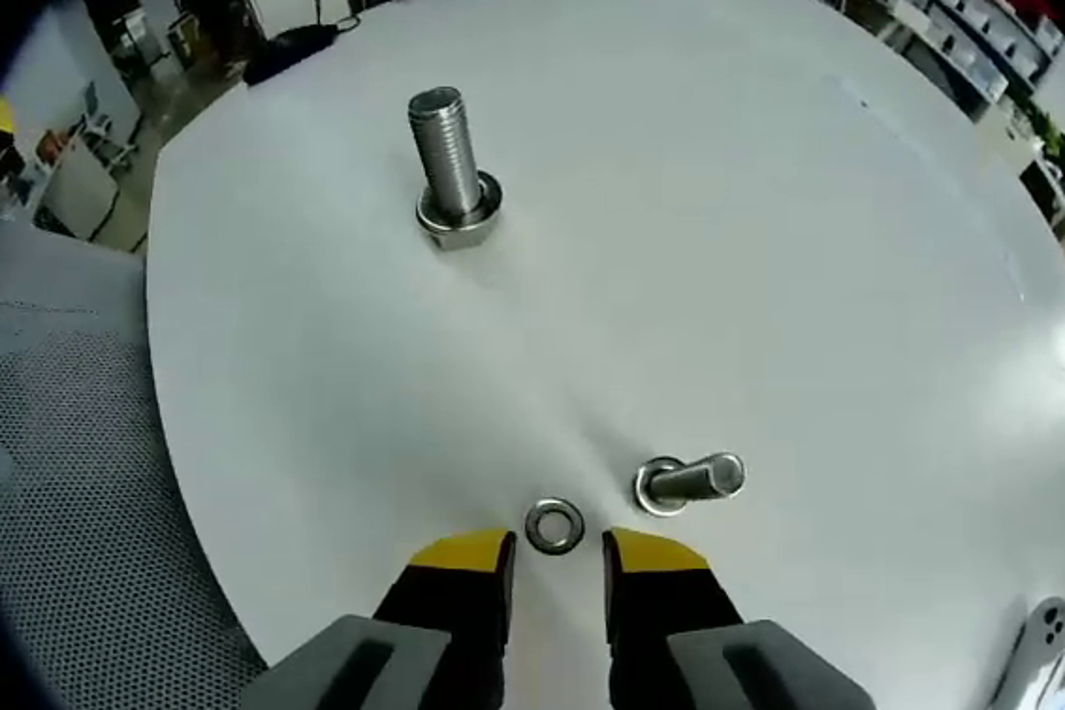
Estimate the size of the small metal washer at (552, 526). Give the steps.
Real size ≈ 2.0 cm
Edge pixels: (525, 526), (584, 526)
Size in the image = 584 - 525 = 59 px
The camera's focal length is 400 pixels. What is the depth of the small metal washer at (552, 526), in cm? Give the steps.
Depth = focal length × real size / size in the image = 400 × 2.0 / 59 = 13.6 cm
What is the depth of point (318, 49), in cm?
27.0
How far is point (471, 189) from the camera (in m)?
0.145
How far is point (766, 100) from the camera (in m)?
0.221
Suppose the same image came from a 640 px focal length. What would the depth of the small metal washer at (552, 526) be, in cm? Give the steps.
Depth = focal length × real size / size in the image = 640 × 2.0 / 59 = 21.7 cm
